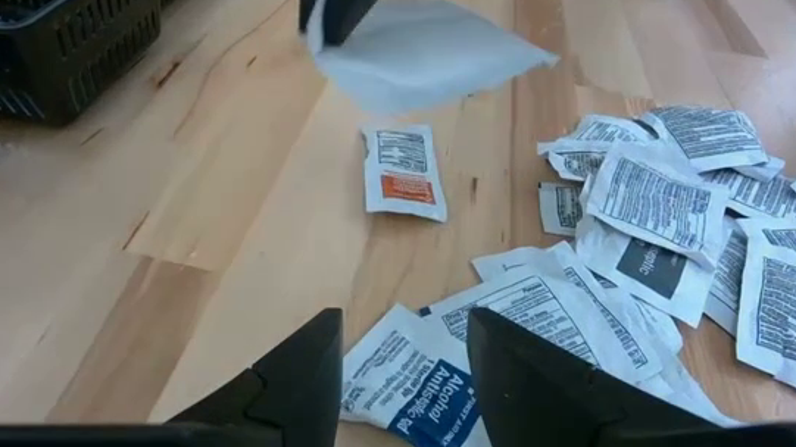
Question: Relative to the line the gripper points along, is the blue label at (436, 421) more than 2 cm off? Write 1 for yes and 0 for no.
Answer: 1

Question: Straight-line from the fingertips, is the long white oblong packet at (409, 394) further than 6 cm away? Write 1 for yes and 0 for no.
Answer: 0

